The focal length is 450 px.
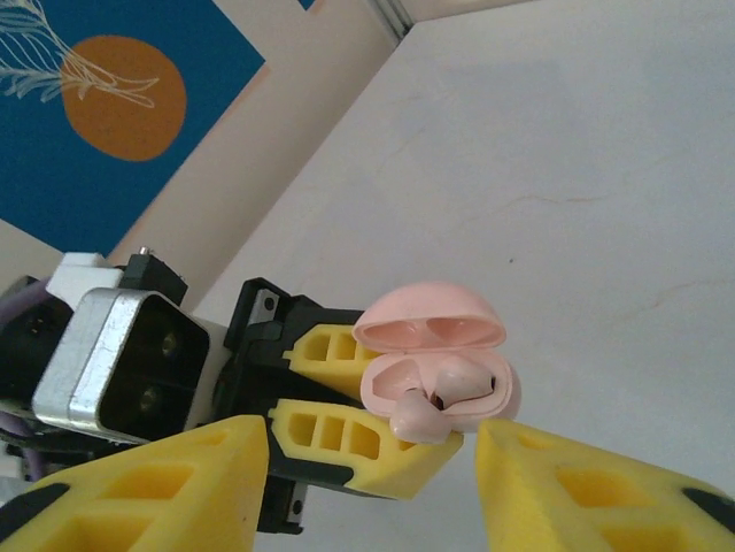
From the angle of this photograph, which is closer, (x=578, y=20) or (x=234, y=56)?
(x=578, y=20)

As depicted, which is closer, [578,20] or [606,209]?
[606,209]

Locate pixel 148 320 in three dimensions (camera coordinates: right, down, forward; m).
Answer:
(-0.065, 0.014, 0.134)

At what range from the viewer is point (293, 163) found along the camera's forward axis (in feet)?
2.575

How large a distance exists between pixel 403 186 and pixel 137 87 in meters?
0.399

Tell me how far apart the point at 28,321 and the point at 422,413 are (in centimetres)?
18.3

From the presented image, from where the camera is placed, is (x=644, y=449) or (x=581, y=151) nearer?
(x=644, y=449)

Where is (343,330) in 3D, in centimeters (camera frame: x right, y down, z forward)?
(-0.7, 2.1, 17.0)

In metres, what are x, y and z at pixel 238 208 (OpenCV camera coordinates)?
(-0.209, -0.109, 0.750)

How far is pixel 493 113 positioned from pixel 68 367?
1.623 feet

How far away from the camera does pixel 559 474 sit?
0.068m

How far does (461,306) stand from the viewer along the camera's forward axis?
0.126 m

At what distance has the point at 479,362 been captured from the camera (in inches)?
5.08

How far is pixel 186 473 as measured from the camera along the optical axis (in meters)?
0.069

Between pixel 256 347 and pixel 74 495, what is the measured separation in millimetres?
119

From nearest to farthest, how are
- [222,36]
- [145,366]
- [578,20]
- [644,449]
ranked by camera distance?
1. [145,366]
2. [644,449]
3. [578,20]
4. [222,36]

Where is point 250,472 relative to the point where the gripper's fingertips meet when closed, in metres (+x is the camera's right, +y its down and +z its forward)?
(-0.023, 0.003, -0.011)

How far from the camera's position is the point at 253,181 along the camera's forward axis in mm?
751

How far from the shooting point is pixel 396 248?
0.485 metres

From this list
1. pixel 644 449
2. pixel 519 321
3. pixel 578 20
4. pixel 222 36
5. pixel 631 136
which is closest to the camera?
pixel 644 449

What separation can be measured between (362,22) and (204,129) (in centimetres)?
34.0

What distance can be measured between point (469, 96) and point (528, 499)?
56.2 cm

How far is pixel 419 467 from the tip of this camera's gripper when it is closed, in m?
0.059

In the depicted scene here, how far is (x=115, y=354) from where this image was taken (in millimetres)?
124

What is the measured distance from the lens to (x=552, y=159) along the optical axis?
422 millimetres

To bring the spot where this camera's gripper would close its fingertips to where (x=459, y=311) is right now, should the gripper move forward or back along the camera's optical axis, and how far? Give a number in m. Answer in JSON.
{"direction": "forward", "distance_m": 0.032}

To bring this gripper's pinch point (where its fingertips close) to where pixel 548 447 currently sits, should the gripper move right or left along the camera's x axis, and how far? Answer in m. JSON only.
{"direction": "right", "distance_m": 0.029}
